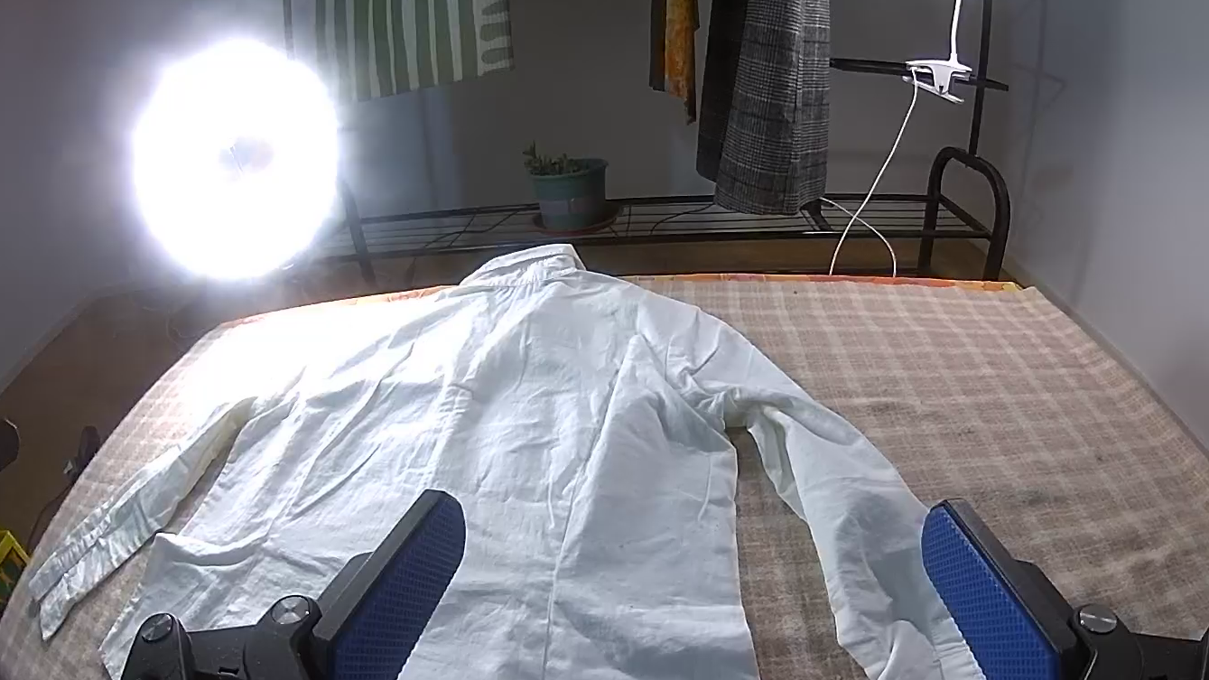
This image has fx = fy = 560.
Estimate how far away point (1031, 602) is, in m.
0.069
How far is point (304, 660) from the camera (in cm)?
5.5
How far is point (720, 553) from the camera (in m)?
0.308
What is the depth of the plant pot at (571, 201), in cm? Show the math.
Real size ≈ 12.4 cm
Edge pixels: (539, 204), (604, 189)
Size in the image = √((604 - 539)² + (204 - 189)²) = 67 px
Depth = focal length × real size / size in the image = 560 × 12.4 / 67 = 103.6 cm
